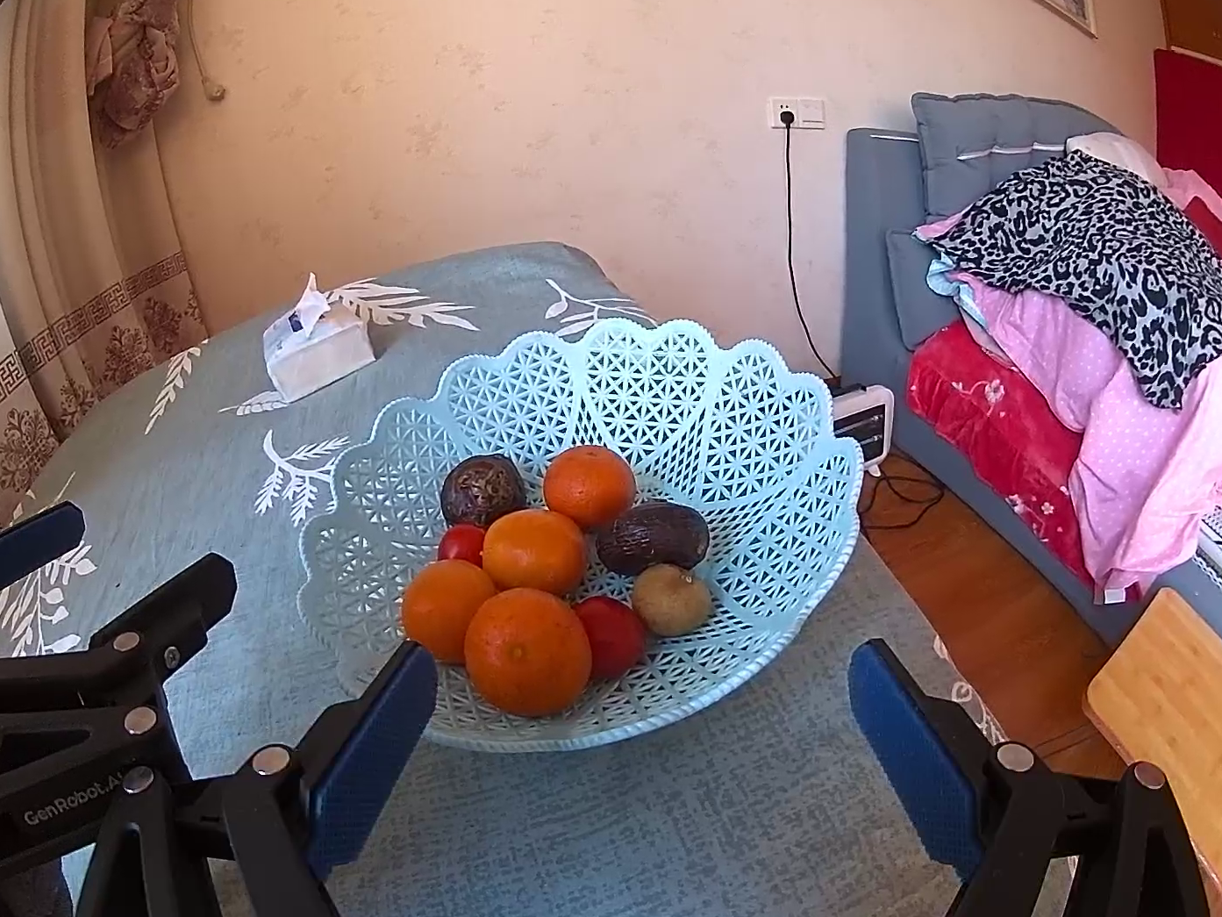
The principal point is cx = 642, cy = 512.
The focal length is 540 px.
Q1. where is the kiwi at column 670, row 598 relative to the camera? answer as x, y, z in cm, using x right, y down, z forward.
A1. (1.1, 3.4, 18.2)

